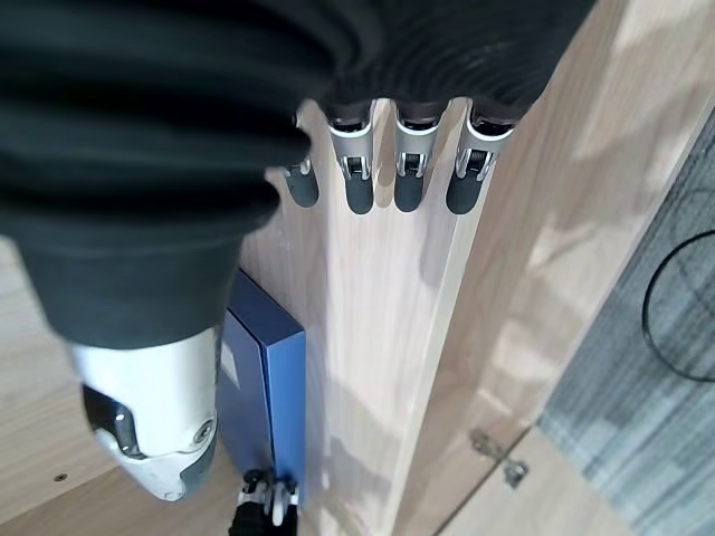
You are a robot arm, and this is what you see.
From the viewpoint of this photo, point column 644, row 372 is 53 centimetres away.
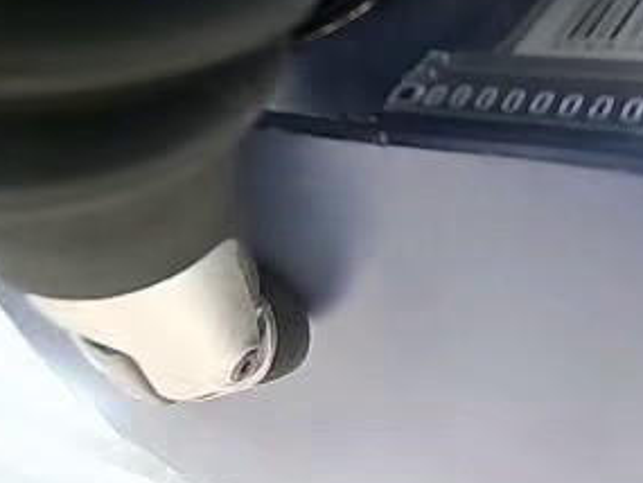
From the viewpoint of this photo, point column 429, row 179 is 9 centimetres away.
